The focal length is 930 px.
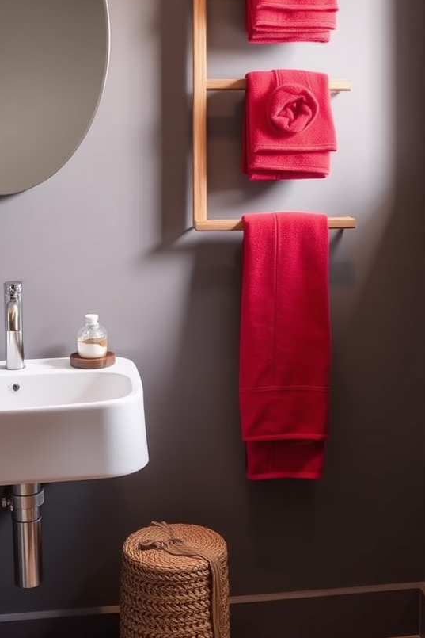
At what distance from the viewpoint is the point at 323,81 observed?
2.24 meters

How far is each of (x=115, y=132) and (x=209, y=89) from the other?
0.84 feet

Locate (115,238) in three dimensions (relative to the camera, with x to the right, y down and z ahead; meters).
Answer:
(-0.24, -0.20, 2.34)

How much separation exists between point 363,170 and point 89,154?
2.32 feet

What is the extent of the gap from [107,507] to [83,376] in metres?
0.40

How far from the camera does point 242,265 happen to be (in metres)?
2.36

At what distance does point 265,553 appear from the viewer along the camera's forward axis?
251cm

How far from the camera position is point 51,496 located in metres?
2.41

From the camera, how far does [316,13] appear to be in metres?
2.21

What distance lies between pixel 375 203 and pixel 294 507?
827mm

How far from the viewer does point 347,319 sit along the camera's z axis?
2455 millimetres

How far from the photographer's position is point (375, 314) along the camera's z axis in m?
2.46

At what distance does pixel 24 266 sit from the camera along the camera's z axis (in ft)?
7.61

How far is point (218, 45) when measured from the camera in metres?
2.31

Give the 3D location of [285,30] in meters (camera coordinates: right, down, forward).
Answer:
(0.18, -0.69, 2.21)

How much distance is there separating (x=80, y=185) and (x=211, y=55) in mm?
465

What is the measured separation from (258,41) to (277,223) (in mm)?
448

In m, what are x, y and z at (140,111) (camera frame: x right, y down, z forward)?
(-0.18, -0.52, 2.31)
